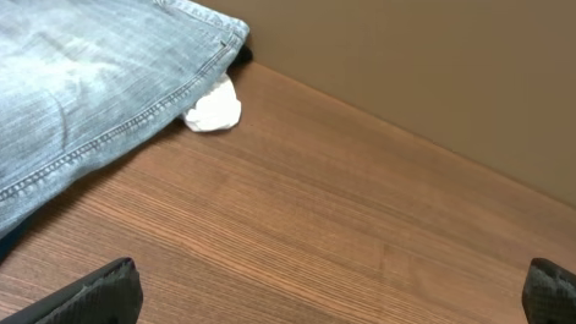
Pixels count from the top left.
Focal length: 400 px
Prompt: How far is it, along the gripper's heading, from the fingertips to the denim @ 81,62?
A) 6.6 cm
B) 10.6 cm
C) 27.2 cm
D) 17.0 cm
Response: C

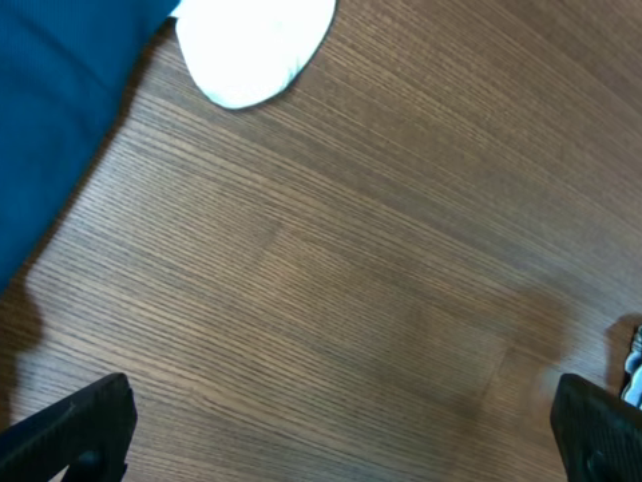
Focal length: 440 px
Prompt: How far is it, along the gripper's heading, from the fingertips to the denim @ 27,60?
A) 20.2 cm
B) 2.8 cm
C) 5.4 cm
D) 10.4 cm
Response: D

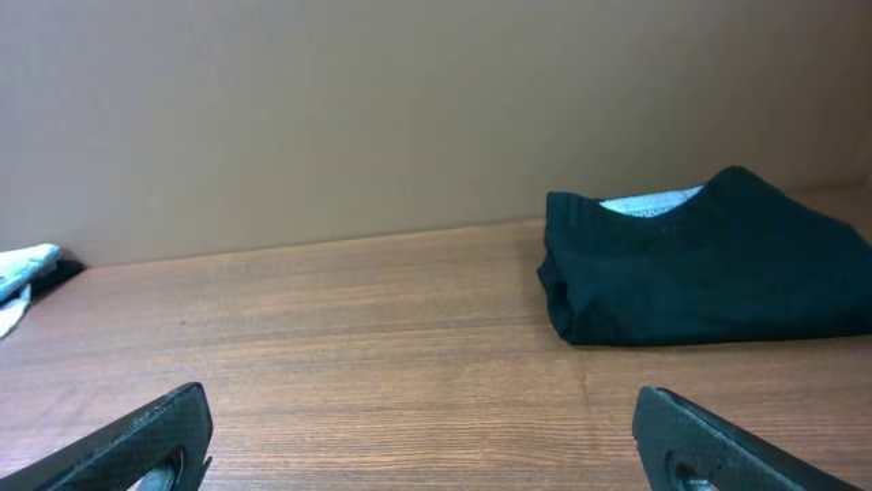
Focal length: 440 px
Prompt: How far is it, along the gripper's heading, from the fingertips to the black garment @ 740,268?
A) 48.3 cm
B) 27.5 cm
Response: B

